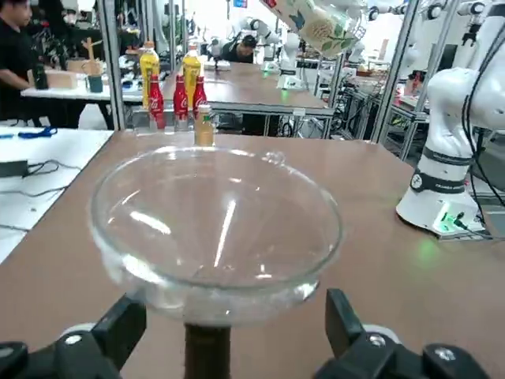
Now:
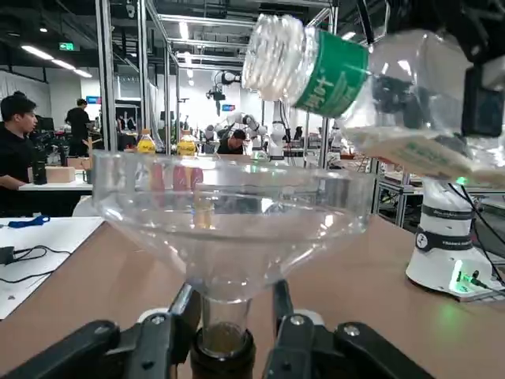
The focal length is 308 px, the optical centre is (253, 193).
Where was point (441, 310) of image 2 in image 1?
[420, 246]
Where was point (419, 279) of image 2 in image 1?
[406, 217]
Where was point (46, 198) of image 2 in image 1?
[50, 104]
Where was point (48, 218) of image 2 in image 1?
[55, 129]
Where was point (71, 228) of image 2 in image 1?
[79, 143]
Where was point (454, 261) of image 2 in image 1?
[442, 203]
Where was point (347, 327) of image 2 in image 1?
on the gripper
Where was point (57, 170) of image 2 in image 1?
[58, 76]
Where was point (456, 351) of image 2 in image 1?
[422, 282]
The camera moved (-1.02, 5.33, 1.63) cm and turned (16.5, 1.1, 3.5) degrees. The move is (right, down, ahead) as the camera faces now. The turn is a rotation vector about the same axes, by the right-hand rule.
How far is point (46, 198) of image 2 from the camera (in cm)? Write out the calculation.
Match in image 1: (50, 104)
Lens distortion: small
With the camera's turn undone = (50, 104) rotated by (-16.5, -1.1, -3.5) degrees = (46, 207)
Shift in y = 207 - 198 = 9 px, too small to triangulate
Estimated depth ≈ 199.9 cm
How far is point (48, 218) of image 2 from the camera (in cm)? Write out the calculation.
Match in image 1: (55, 129)
Lens distortion: small
With the camera's turn undone = (55, 129) rotated by (-16.5, -1.1, -3.5) degrees = (48, 231)
Shift in y = 231 - 218 = 13 px
Pixels from centre = 231 - 193 = 38 px
Depth = (focal length * move down - pixels from centre * move ahead) / shift = (308 * 5.33 - 38 * 1.63) / 13 = (1641.64 - 61.94) / 13 = 1579.7 / 13 = 121.5 cm
